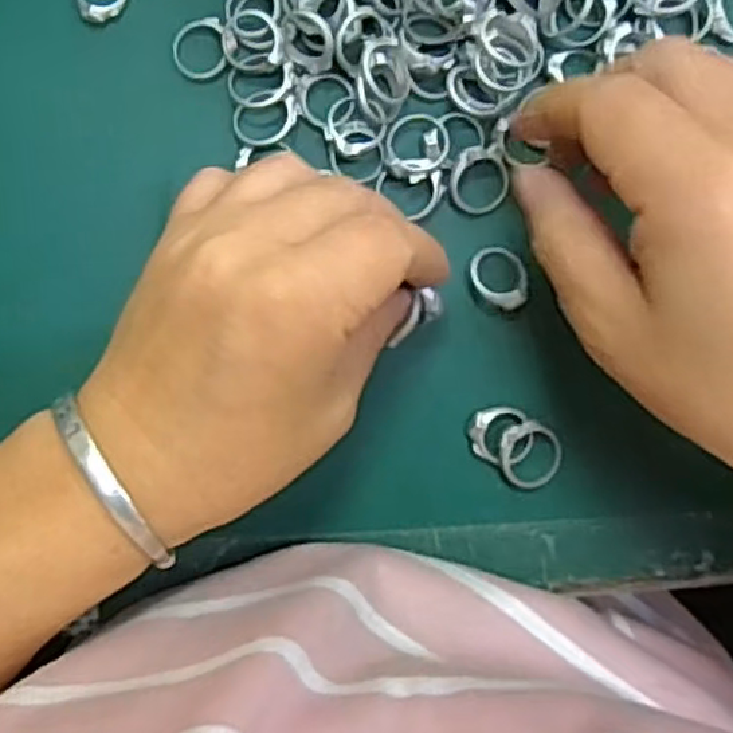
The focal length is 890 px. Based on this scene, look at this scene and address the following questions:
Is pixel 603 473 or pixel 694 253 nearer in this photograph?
pixel 694 253

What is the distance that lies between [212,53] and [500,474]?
6.70 inches

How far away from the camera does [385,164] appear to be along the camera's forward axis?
0.297 metres

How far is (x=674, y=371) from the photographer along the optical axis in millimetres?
235

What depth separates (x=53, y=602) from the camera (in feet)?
0.743

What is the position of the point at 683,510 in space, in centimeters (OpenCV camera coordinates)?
(10.0, 4.5, 31.8)

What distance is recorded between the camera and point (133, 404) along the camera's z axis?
0.758 feet

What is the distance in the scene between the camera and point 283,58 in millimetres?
288

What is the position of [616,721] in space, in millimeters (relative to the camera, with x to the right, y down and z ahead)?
(56, 82, 232)

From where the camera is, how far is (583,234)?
0.254 meters

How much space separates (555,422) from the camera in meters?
0.312

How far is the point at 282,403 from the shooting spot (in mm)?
227

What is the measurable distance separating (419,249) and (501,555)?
0.384 ft

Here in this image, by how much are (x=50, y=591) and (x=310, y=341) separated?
9.3 centimetres

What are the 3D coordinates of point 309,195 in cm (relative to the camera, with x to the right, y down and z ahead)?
(-1.7, -4.8, 24.5)

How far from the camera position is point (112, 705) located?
21.0 centimetres

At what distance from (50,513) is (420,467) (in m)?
0.129

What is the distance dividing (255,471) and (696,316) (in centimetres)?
11.2

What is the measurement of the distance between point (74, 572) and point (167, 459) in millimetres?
38
